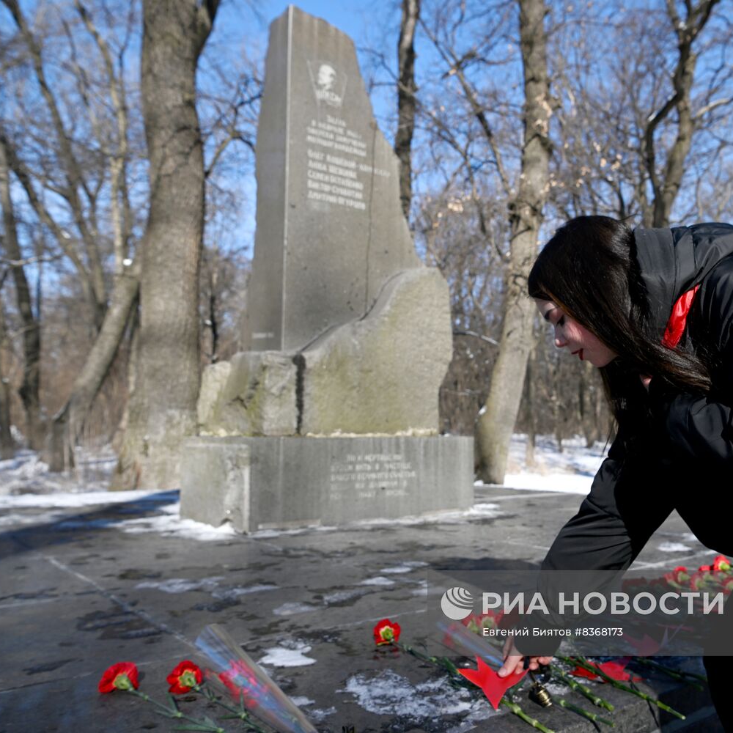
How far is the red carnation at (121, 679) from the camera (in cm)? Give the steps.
Edges: (98, 683), (139, 683)
Actual span ≈ 11.5 cm
Apparent span = 139 - 98 = 41 px
Focal length ≈ 730 px
Depth = focal length * actual span / apparent span = 730 * 11.5 / 41 = 204.8 cm
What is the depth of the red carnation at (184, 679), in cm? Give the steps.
Edges: (166, 677), (203, 677)
Actual span ≈ 10.2 cm
Apparent span = 203 - 166 = 37 px
Depth = focal length * actual span / apparent span = 730 * 10.2 / 37 = 201.2 cm
